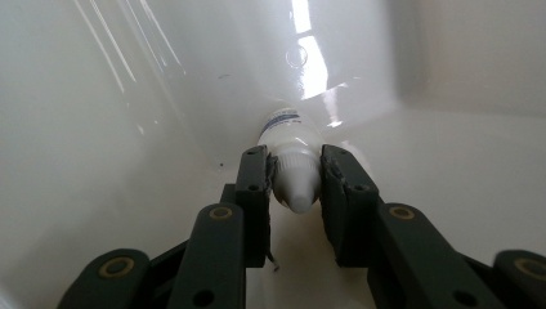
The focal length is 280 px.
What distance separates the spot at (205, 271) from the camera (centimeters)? 5.4 cm
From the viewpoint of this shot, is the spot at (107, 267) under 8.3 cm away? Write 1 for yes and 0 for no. 1
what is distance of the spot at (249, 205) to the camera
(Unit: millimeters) 80 mm
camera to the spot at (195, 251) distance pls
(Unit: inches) 2.3 in
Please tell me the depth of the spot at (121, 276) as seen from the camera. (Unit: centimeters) 5.5 cm
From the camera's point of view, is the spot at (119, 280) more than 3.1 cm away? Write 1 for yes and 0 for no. 1
